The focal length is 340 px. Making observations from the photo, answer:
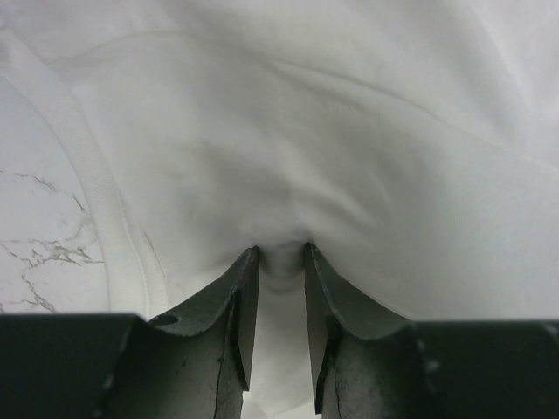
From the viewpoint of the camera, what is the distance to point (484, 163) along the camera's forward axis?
0.428 feet

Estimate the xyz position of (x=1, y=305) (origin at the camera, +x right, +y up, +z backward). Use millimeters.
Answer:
(-137, -46, -164)

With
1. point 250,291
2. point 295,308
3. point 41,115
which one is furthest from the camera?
point 295,308

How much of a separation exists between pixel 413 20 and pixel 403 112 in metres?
0.03

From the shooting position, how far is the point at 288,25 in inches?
4.49

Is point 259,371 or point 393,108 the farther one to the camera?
point 259,371

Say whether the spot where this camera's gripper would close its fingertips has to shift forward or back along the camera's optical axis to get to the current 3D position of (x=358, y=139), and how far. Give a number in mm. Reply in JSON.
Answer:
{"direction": "back", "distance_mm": 21}

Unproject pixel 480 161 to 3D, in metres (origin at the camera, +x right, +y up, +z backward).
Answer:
(0.075, 0.019, -0.130)

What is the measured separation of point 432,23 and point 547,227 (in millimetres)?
94

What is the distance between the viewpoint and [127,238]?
0.492ft

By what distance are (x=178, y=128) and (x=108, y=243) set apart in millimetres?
63

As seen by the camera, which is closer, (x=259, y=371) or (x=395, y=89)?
(x=395, y=89)

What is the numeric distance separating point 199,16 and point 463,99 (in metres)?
0.10

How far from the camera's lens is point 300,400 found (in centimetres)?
18.4

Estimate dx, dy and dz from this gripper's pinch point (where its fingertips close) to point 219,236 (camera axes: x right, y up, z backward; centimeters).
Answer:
(-2.6, 0.8, 0.2)

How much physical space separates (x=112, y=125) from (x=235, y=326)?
0.318 ft

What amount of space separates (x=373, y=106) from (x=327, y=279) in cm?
6.5

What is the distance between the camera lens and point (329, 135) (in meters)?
0.13

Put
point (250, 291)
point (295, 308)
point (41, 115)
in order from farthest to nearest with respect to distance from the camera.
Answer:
point (295, 308) → point (41, 115) → point (250, 291)

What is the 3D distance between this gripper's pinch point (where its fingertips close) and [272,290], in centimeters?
1.9

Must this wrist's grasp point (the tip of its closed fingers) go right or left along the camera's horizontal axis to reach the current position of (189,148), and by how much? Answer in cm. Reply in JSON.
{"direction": "left", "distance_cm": 3.6}

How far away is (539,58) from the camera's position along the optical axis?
119 millimetres

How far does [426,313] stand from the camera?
0.16 metres

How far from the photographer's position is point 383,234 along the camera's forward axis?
14.2cm

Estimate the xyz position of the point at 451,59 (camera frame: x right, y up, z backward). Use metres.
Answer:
(0.058, 0.053, -0.118)

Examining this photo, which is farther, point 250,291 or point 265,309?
point 265,309

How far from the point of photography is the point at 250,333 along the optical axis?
0.366 ft
